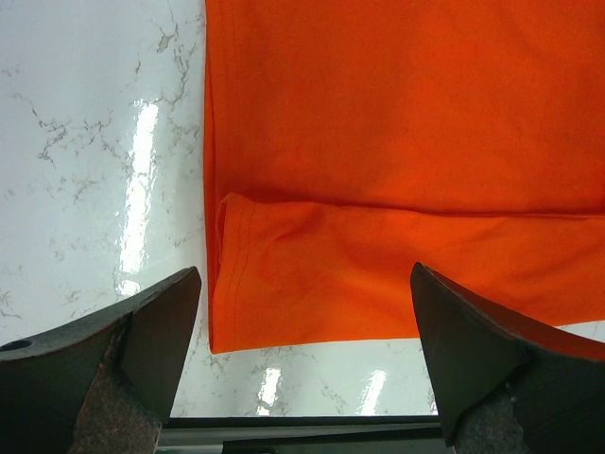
the orange cloth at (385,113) depth from viewpoint: 26.5 cm
sideways move to the orange cloth: 5.8 cm to the right
